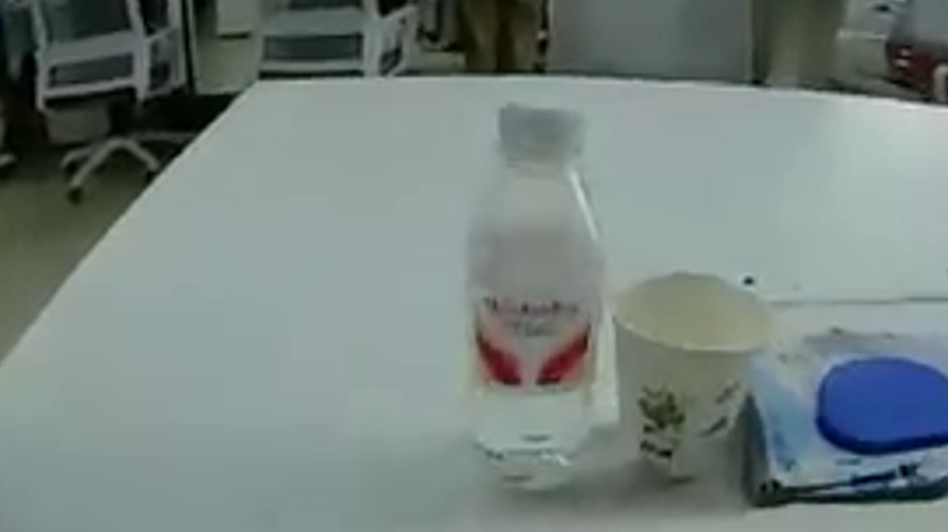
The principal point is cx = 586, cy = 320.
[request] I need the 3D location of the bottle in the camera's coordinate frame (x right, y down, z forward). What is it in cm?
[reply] (-1.9, -2.0, 27.2)
